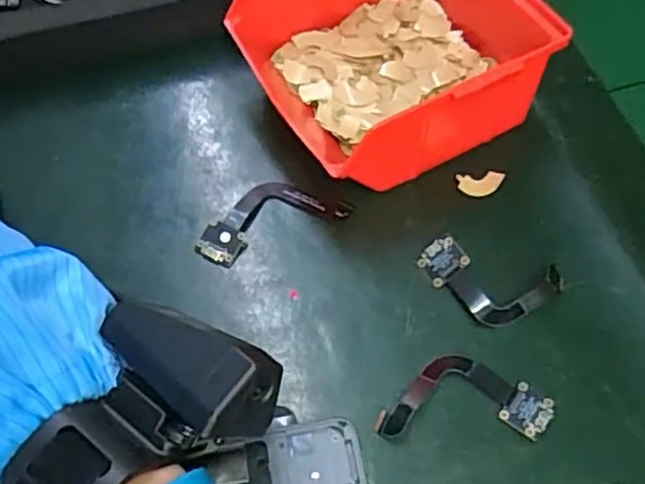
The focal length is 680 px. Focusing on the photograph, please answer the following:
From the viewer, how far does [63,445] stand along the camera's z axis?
0.219 m

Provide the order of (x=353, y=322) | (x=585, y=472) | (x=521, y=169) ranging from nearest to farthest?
1. (x=585, y=472)
2. (x=353, y=322)
3. (x=521, y=169)

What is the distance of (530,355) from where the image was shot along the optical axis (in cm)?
31.1

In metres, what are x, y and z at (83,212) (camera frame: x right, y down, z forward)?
(-0.123, -0.015, 0.351)

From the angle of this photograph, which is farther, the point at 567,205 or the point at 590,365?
the point at 567,205

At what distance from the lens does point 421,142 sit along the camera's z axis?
0.331 m

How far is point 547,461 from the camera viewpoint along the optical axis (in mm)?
290

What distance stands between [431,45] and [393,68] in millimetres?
30

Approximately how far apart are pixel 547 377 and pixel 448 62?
18.0 cm

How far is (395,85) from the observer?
374mm

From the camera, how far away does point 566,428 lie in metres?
0.296

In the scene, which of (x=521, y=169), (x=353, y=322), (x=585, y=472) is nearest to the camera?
(x=585, y=472)

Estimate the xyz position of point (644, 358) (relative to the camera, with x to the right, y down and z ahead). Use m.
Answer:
(0.146, 0.053, 0.309)

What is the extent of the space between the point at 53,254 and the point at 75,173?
0.108m

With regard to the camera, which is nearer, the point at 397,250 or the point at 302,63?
the point at 397,250

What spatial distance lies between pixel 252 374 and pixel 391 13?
0.254 meters

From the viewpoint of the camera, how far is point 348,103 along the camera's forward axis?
363 millimetres

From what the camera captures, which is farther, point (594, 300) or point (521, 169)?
point (521, 169)

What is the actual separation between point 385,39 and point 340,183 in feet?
0.317

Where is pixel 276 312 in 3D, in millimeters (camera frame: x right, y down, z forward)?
(-22, 34, 325)

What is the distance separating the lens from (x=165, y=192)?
1.164 feet

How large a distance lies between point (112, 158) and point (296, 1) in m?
0.133

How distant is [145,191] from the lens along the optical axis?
1.167ft
